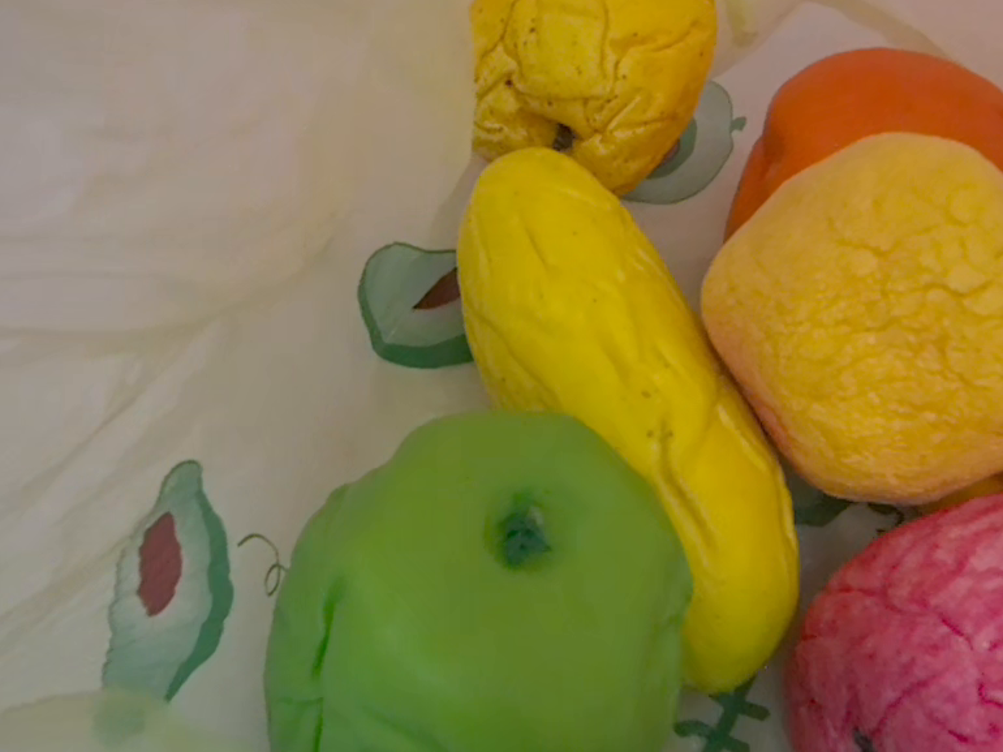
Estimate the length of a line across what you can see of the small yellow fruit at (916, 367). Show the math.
True size ≈ 6.3 cm
Endpoints: (810, 167), (977, 481)
Size in pixels = √((977 − 810)² + (481 − 167)²) = 356 px
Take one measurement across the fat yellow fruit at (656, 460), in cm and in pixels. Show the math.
True size ≈ 11.6 cm
Endpoints: (484, 173), (772, 654)
Size in pixels = √((772 − 484)² + (654 − 173)²) = 561 px
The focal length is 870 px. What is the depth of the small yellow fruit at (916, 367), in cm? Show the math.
Depth = focal length × true size / size in pixels = 870 × 6.3 / 356 = 15.4 cm
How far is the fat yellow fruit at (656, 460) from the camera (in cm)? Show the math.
Depth = focal length × true size / size in pixels = 870 × 11.6 / 561 = 18.0 cm
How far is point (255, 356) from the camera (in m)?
0.226
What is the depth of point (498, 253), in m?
0.195
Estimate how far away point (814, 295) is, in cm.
16.0
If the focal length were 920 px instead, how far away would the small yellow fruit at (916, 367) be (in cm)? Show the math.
Depth = focal length × true size / size in pixels = 920 × 6.3 / 356 = 16.3 cm
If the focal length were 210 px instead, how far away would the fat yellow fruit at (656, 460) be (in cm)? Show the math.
Depth = focal length × true size / size in pixels = 210 × 11.6 / 561 = 4.3 cm
